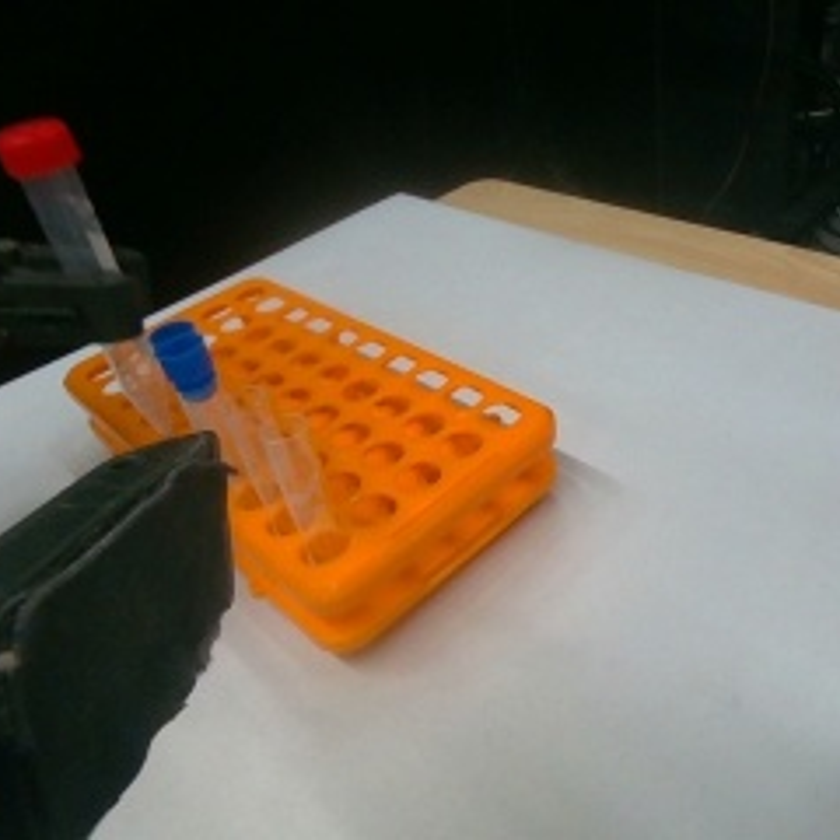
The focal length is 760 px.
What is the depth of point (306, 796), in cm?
24.8
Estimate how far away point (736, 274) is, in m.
0.513
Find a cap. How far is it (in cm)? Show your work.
Location: (33, 145)
Endpoints: (27, 120), (45, 173)
Apparent size = sqrt((45 - 27)**2 + (173 - 120)**2) = 56 px
Real size ~ 1.8 cm
Depth = focal length * real size / apparent size = 760 * 1.8 / 56 = 24.4 cm
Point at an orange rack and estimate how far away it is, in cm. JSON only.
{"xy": [432, 439], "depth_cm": 30.8}
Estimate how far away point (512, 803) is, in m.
0.237
